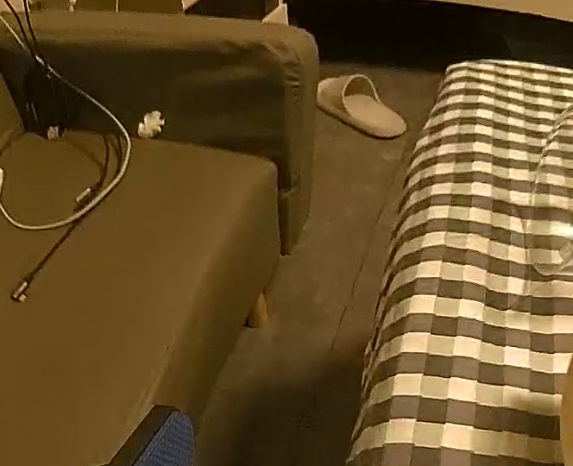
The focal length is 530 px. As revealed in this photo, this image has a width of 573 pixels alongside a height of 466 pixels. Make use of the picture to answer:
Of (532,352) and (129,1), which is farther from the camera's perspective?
(129,1)

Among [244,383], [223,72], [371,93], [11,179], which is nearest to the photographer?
[223,72]

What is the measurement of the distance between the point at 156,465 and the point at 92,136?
0.708m

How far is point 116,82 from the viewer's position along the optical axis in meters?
0.699

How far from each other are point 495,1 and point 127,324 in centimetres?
108.2

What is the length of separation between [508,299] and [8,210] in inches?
24.99

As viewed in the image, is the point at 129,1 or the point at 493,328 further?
the point at 129,1

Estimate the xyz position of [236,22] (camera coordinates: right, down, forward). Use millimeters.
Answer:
(-73, -266, 642)

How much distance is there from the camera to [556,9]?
1.053 meters

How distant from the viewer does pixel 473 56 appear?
141.8 cm

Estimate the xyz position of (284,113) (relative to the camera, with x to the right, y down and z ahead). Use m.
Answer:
(-0.006, -0.143, 0.629)

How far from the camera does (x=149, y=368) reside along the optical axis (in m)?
0.460

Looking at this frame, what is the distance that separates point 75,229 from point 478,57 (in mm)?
1254

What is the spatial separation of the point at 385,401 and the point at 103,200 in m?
0.523

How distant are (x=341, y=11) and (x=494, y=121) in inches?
54.33

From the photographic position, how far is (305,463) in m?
0.665

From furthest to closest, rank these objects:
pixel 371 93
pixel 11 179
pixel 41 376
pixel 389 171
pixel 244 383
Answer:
pixel 371 93 → pixel 389 171 → pixel 244 383 → pixel 11 179 → pixel 41 376

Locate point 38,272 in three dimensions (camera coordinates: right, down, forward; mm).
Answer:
(-282, 39, 552)

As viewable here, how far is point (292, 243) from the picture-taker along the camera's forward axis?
768 millimetres

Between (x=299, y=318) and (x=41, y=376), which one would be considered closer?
(x=41, y=376)

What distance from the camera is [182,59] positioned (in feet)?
2.109

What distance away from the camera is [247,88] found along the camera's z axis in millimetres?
630

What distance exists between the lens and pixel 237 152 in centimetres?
68.2
